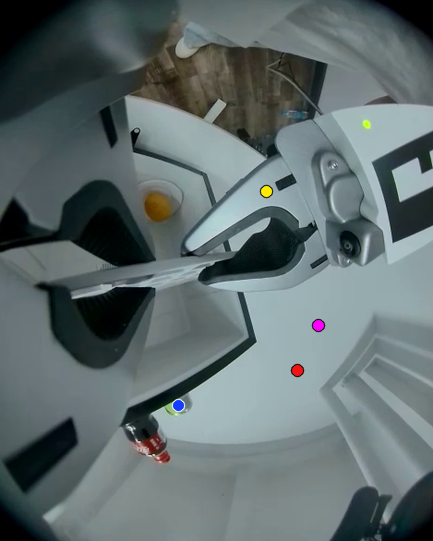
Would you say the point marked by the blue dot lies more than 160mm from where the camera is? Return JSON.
{"value": true}

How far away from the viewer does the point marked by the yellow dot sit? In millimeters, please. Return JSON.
{"value_mm": 78}

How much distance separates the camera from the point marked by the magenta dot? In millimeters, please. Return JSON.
{"value_mm": 701}

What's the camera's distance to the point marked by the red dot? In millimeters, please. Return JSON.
{"value_mm": 700}

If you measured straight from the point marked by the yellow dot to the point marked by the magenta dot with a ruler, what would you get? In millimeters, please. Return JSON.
{"value_mm": 943}

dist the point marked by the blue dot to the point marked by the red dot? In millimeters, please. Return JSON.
{"value_mm": 857}

